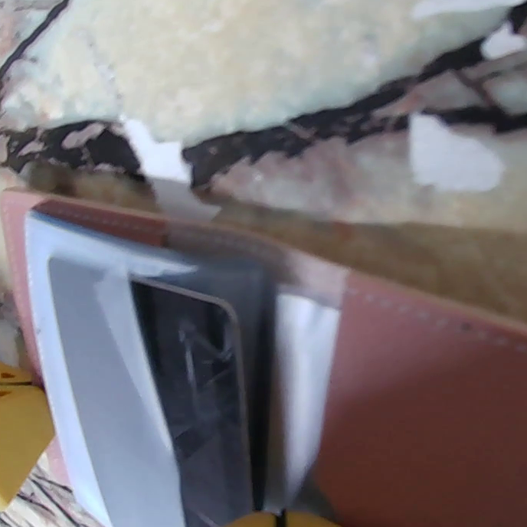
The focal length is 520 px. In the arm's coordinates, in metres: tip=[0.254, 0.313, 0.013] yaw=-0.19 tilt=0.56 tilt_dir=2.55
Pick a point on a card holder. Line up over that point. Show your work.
Card holder: pixel (513, 456)
Where the gripper would land: (296, 494)
Offset right in the image ≈ 0.037 m
Offset up in the image ≈ 0.025 m
Image right, in the arm's axes = (cos(yaw), sin(yaw)) = (cos(-0.19), sin(-0.19)) = (0.982, -0.189)
Image up, in the arm's axes = (-sin(yaw), cos(yaw)) = (0.189, 0.982)
Move = offset right × image right + offset up × image up = 0.037 × (0.982, -0.189) + 0.025 × (0.189, 0.982) = (0.041, 0.018) m
Target = tip + move = (0.254, 0.313) + (0.041, 0.018) = (0.295, 0.331) m
Length of the move = √(0.041² + 0.018²) = 0.045 m
Lined up already (within 0.02 m)? 0.045 ≥ 0.02, so no
